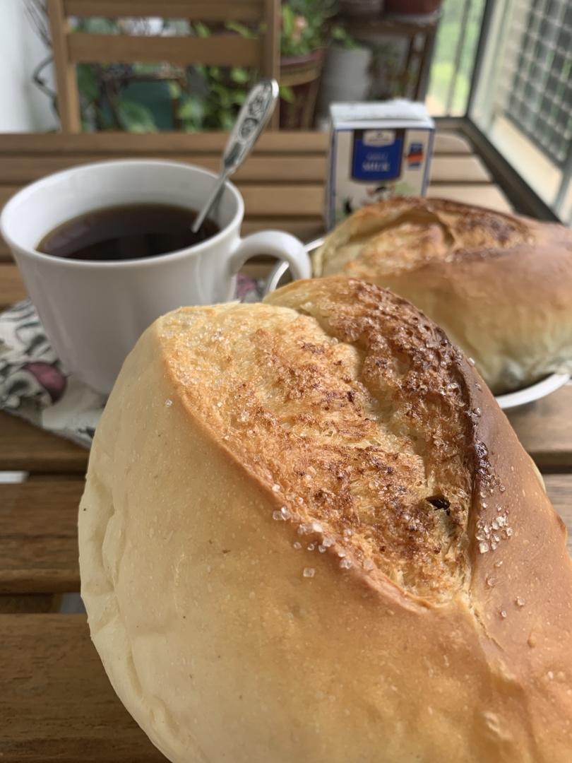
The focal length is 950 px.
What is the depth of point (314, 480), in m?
0.32
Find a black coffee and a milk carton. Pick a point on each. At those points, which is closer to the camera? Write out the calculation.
Black coffee: at (126, 232), depth ≈ 42.3 cm
Milk carton: at (376, 154), depth ≈ 47.9 cm
Compare the depths: 42.3 < 47.9
Answer: black coffee
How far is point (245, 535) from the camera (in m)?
0.31
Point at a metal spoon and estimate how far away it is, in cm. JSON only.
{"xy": [241, 137], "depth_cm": 44.8}
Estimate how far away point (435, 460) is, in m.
0.33
